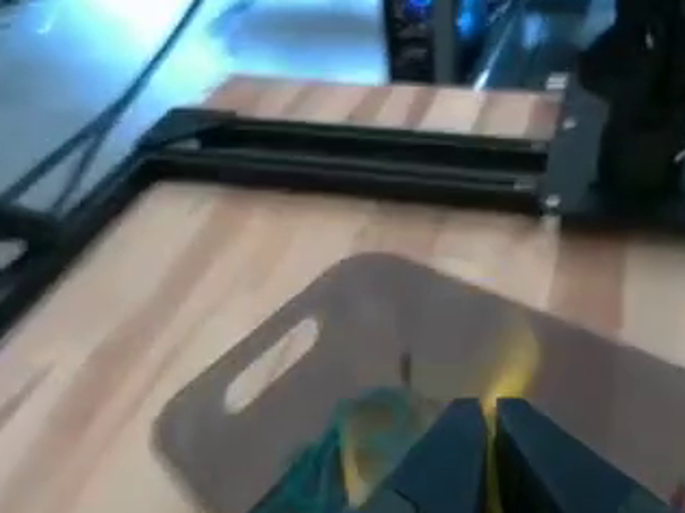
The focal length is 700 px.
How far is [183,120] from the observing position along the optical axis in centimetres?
60.5

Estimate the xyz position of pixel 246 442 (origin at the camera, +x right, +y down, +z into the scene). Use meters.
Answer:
(-0.040, 0.079, 0.297)

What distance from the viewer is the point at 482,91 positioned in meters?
0.61

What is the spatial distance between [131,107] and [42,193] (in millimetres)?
555

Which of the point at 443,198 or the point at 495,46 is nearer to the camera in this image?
the point at 443,198

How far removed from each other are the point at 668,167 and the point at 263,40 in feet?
9.05

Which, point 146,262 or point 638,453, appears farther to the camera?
point 146,262

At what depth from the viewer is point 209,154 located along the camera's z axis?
0.56 metres

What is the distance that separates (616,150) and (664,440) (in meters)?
0.22

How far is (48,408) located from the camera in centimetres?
38.9

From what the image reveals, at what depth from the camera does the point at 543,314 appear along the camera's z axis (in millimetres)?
289

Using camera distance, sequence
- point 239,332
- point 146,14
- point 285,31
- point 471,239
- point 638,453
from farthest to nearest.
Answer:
point 146,14
point 285,31
point 471,239
point 239,332
point 638,453

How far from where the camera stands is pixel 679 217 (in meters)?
0.41

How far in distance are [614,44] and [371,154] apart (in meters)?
0.21

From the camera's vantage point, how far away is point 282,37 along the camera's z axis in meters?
2.99

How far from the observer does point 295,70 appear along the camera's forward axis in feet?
8.91

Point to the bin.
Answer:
[382,382]

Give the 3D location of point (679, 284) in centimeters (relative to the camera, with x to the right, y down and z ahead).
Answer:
(20.2, 1.6, 39.9)
